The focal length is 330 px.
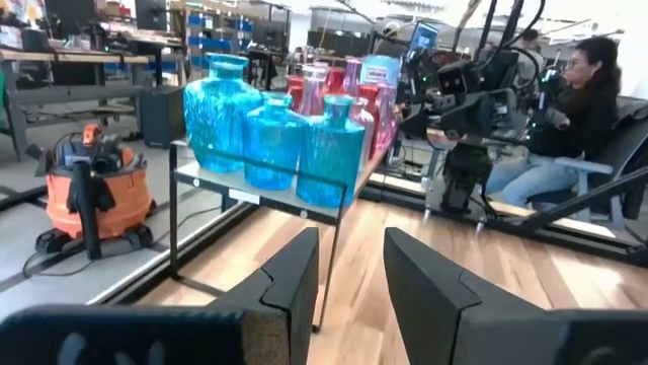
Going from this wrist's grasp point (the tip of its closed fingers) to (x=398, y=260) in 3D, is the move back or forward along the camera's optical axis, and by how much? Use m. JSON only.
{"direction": "back", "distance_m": 0.019}

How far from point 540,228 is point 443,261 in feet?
2.31

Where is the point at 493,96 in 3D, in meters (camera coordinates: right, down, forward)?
(0.233, -0.123, 0.454)

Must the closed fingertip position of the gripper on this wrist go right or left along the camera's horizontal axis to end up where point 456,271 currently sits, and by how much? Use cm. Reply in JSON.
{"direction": "right", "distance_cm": 2.0}

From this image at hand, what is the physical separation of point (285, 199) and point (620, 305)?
542 mm

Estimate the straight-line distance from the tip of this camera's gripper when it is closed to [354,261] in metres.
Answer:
0.42

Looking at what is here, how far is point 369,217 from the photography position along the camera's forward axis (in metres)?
0.66

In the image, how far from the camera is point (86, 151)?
62.11 inches

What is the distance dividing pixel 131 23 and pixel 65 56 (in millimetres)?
1388

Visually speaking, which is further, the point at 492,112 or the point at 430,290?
the point at 492,112

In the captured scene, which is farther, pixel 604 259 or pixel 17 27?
pixel 17 27

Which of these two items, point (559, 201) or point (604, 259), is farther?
point (559, 201)

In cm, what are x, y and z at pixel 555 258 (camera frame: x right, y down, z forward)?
(42.6, 13.4, 60.3)

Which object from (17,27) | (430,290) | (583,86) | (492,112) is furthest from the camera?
(17,27)

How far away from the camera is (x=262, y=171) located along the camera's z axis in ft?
1.12

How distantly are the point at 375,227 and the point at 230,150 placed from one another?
35.2cm

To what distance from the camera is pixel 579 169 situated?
1.75 meters

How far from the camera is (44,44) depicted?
8.578 ft

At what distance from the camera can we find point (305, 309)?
76 mm

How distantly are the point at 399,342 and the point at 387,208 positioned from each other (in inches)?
14.48

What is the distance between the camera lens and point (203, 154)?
365 millimetres

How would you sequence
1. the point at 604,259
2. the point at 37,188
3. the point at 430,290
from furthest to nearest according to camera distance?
1. the point at 37,188
2. the point at 604,259
3. the point at 430,290

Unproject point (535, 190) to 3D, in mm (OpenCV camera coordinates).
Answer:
(1174, 25, 1828)

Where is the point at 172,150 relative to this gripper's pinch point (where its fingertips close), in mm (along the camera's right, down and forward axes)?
(-179, -58, 250)

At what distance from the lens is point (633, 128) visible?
1647 millimetres

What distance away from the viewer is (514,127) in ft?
1.48

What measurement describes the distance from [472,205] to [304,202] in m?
0.51
